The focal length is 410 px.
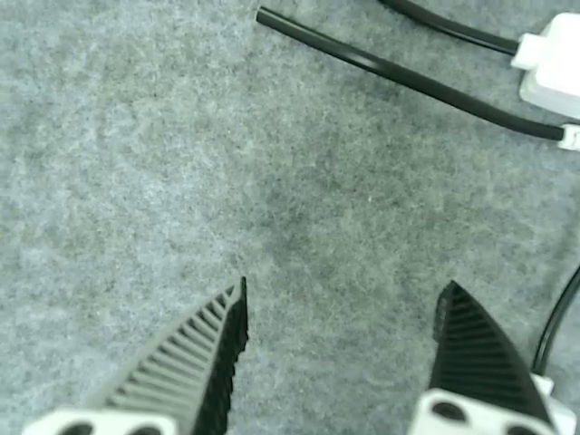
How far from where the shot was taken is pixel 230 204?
0.153 meters

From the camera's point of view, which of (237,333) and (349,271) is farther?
(349,271)

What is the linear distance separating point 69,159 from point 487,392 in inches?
5.69

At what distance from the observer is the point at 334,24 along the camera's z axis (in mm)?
151

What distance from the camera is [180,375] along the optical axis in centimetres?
8.6

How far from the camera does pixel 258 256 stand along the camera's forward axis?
15.6 centimetres

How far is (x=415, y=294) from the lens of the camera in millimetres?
163

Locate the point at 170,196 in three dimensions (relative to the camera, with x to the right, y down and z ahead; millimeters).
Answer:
(-43, -8, 151)

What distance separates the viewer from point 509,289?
167 mm

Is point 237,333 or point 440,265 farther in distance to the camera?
point 440,265

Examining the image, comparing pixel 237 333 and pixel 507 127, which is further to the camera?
pixel 507 127

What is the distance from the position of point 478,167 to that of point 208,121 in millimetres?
105

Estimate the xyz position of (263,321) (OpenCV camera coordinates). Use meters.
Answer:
(-0.010, 0.040, 0.158)

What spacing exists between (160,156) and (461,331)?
0.370 feet

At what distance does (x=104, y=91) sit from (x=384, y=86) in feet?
0.334

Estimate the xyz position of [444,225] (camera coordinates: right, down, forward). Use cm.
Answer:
(6.1, 0.3, 16.1)

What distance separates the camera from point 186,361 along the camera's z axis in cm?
9.0

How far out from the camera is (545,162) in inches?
6.44

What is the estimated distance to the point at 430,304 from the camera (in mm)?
164

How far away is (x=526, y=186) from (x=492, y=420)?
121mm
